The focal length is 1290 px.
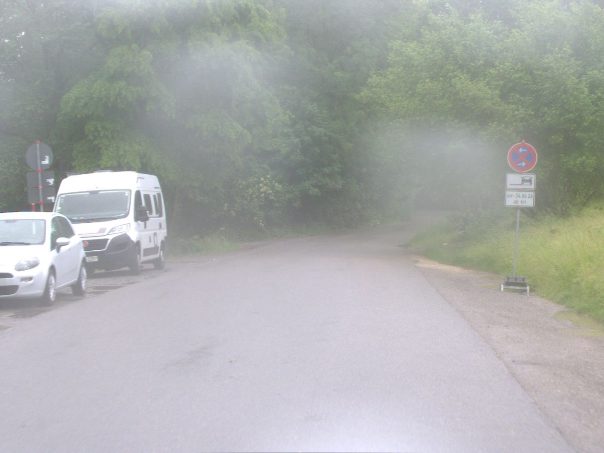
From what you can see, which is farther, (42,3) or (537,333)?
(42,3)

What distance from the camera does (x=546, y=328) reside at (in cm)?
1647

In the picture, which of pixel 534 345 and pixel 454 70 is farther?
pixel 454 70

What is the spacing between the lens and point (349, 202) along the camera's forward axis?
68859mm

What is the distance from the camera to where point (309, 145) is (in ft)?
213

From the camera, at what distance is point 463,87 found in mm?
38885

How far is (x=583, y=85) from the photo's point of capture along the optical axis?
3724 centimetres

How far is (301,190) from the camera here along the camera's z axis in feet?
212

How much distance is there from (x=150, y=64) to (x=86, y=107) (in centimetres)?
278

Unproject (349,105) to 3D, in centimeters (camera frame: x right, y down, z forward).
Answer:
(266, -678, 7288)

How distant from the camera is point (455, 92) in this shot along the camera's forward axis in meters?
42.6

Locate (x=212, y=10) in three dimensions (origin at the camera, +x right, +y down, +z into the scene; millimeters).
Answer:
(-3241, -7758, 46632)

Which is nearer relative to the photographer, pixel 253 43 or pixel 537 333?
pixel 537 333

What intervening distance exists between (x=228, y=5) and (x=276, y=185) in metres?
17.7

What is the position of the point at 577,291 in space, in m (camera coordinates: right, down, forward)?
(4.71, 1.10, 22.16)

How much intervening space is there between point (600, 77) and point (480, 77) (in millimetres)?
3837

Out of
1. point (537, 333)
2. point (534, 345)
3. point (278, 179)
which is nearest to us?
point (534, 345)

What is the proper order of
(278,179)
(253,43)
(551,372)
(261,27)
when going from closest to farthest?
(551,372)
(253,43)
(261,27)
(278,179)

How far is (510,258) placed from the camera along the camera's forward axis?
1292 inches

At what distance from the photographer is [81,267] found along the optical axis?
861 inches

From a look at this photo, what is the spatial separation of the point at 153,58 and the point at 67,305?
26.7 meters

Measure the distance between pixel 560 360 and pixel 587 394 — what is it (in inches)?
79.9

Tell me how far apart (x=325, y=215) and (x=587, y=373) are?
56.9 metres
